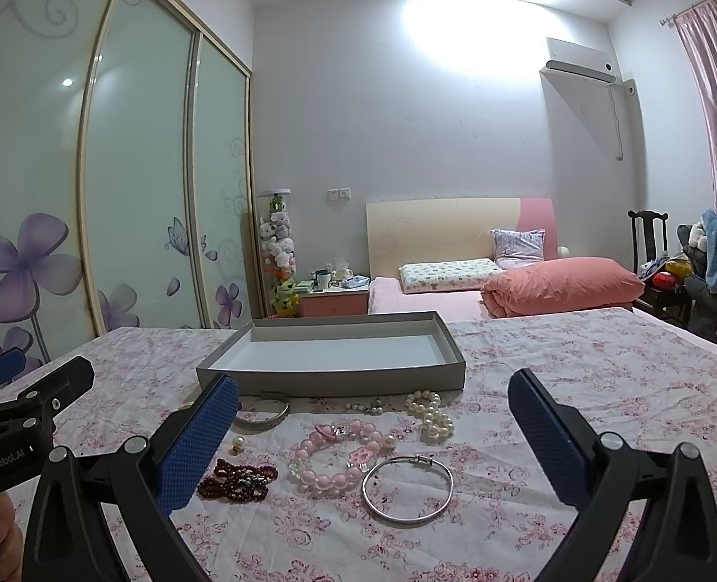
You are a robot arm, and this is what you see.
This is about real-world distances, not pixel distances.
* **direct distance the point at (492, 15)–the point at (300, 525):** 10.8 feet
* **viewer distance to the point at (211, 149):** 5.7 feet
* **viewer distance to the point at (310, 265):** 8.0 feet
* **distance the point at (211, 149) to the point at (310, 265):** 3.7 feet
* **depth of the point at (300, 525):** 0.6 feet
* **estimated depth of the point at (492, 15):** 6.2 feet
* **depth to the point at (216, 95):** 5.6 feet
